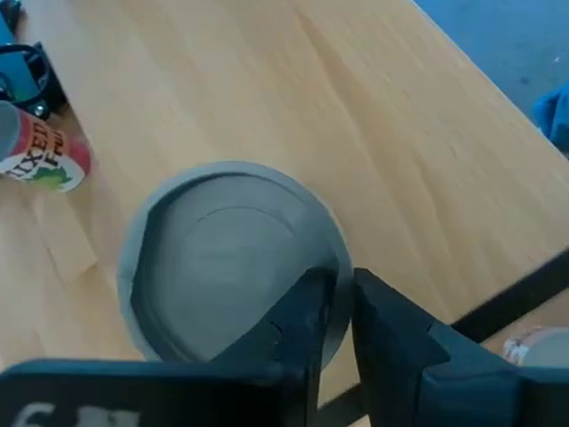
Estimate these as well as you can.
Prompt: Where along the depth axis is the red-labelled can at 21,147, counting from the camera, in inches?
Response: 14.1 in

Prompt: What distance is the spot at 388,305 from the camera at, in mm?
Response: 79 mm

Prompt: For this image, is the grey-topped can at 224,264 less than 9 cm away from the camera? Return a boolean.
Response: false

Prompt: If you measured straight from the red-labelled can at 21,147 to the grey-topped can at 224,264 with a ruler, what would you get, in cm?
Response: 33.0 cm

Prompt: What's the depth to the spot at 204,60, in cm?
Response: 23.3 cm

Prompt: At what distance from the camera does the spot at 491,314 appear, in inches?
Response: 5.3 in

